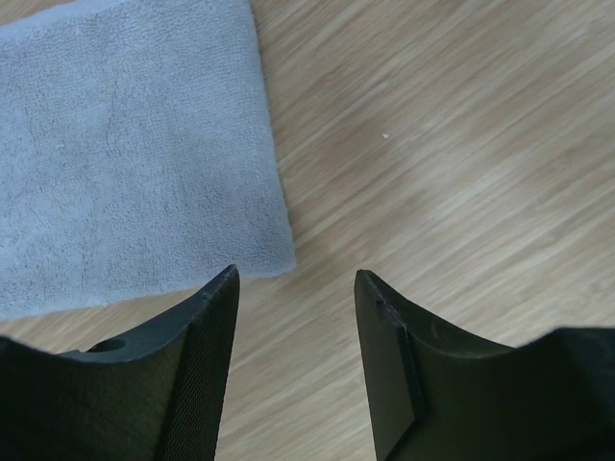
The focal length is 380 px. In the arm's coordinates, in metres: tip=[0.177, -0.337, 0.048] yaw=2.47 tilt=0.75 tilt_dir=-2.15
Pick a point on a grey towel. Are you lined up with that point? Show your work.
Grey towel: pixel (139, 181)
Spot straight below the gripper: (306, 260)
Offset right in the image ~ -0.076 m
Offset up in the image ~ 0.038 m
Image right, in the arm's axes = (cos(yaw), sin(yaw)) = (cos(2.47), sin(2.47)) = (-0.783, 0.622)
Image up, in the arm's axes = (-sin(yaw), cos(yaw)) = (-0.622, -0.783)
Move = offset right * image right + offset up * image up = -0.076 * (-0.783, 0.622) + 0.038 * (-0.622, -0.783) = (0.036, -0.077) m
New position = tip + move = (0.177, -0.337) + (0.036, -0.077) = (0.213, -0.414) m
Distance to move = sqrt(0.036**2 + (-0.077)**2) = 0.085 m
Lined up (within 0.02 m)? 0.085 >= 0.02, so no
